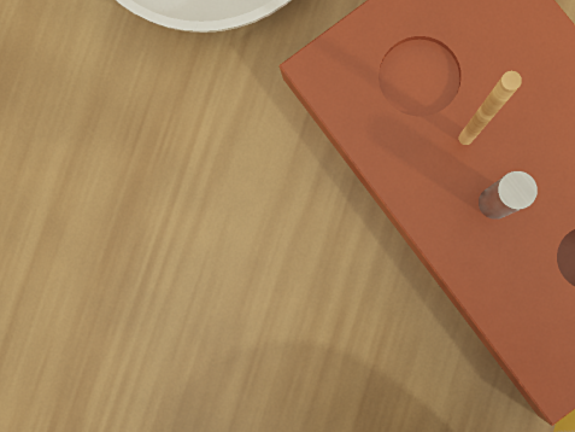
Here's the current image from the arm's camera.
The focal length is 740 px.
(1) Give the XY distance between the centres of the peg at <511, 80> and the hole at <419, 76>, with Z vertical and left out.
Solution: 2.3 cm.
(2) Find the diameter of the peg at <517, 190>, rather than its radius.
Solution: 1.0 cm.
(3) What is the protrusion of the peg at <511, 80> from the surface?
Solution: 6.1 cm.
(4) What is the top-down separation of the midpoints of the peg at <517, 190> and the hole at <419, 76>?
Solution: 4.3 cm.
